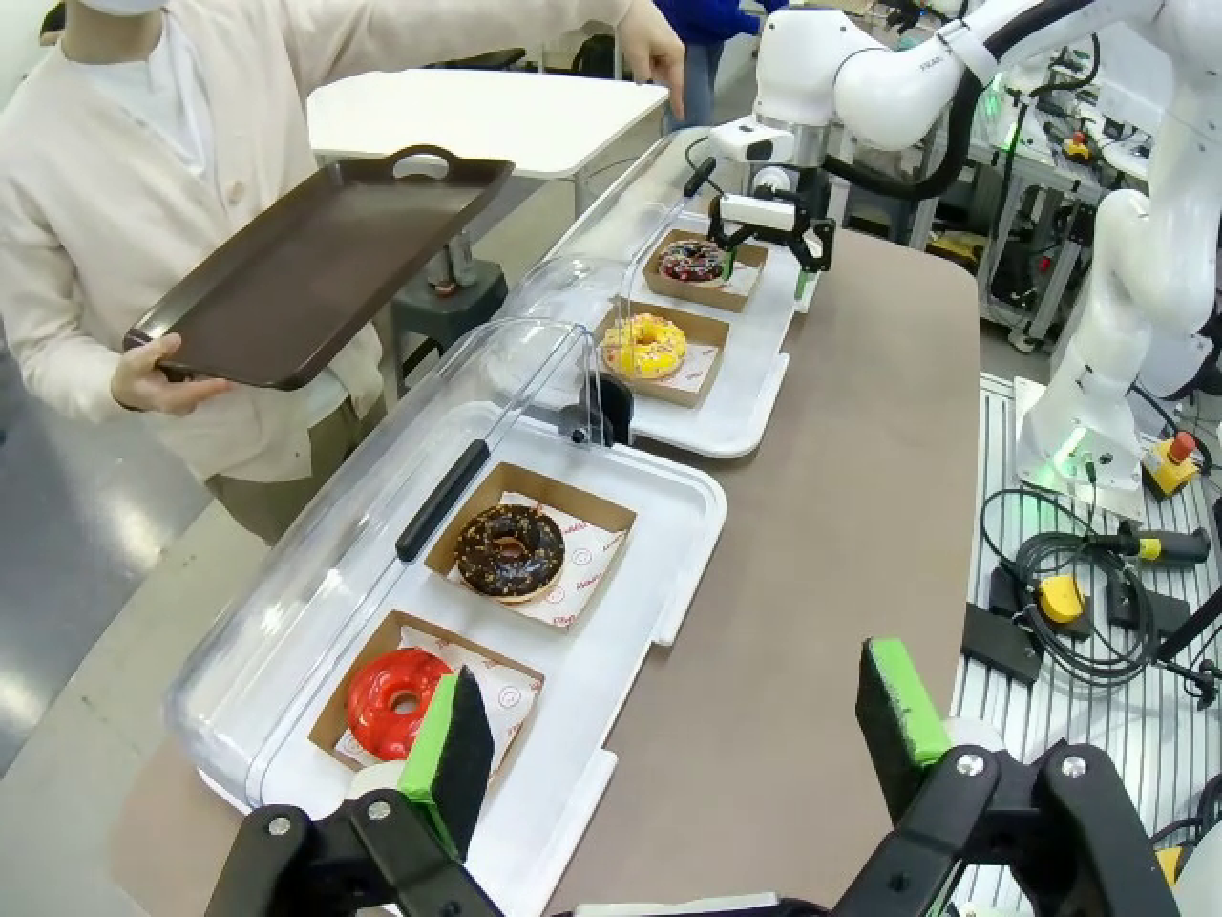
Is the red donut @ <396, 677> neither left of the centre nor in the exact middle of the photo?
no
To decrease the gap between the red donut @ <396, 677> and the yellow donut @ <642, 348> by moving only the red donut @ <396, 677>, do I sweep it left or right in the image?
right
Is the horizontal gap from the dark tray @ <231, 310> to the right edge bigger than half the image width?
yes
